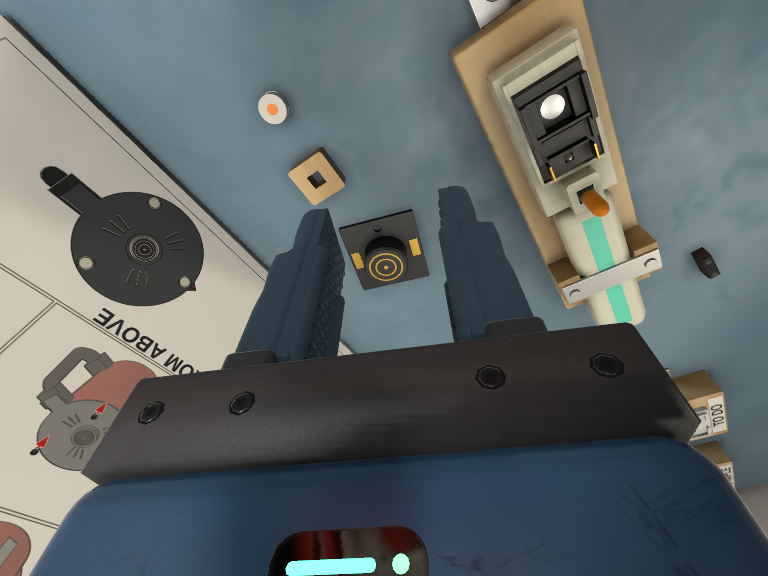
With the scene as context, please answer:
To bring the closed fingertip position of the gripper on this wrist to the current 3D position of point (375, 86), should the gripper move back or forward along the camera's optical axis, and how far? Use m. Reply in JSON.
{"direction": "forward", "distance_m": 0.058}

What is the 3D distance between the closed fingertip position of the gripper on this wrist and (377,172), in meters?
0.103

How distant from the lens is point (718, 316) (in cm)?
32.1

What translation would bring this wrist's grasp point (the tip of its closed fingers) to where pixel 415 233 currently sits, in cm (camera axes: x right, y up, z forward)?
(2.1, 1.5, 11.4)

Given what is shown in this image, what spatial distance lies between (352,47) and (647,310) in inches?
12.02

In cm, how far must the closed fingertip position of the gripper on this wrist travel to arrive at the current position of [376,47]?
11.4

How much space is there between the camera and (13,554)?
180mm

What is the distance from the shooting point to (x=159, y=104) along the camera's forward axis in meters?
0.216

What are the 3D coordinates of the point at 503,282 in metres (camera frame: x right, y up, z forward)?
(0.029, 0.001, 0.092)

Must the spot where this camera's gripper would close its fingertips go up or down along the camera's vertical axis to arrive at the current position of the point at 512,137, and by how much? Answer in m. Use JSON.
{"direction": "up", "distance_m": 0.056}

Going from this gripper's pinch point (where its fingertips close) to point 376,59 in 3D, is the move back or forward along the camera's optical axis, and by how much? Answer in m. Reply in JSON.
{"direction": "forward", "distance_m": 0.050}

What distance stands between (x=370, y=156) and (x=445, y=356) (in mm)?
195

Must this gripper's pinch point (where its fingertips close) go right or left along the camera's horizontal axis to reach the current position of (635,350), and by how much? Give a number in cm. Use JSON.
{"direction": "right", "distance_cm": 3.8}

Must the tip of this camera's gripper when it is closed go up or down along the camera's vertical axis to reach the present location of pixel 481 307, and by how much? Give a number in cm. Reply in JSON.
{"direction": "down", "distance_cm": 2.8}

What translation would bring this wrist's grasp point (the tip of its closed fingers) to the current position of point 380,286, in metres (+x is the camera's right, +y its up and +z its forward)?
(-0.005, -0.023, 0.145)

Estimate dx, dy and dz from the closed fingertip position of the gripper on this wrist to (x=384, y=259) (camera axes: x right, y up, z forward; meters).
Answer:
(-0.001, -0.004, 0.108)

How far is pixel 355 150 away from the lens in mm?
232

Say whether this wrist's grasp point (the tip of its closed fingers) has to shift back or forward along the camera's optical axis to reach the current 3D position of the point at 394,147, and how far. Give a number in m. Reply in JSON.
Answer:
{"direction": "forward", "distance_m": 0.079}

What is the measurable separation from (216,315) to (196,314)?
13 mm

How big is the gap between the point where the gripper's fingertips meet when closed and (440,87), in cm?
11.0
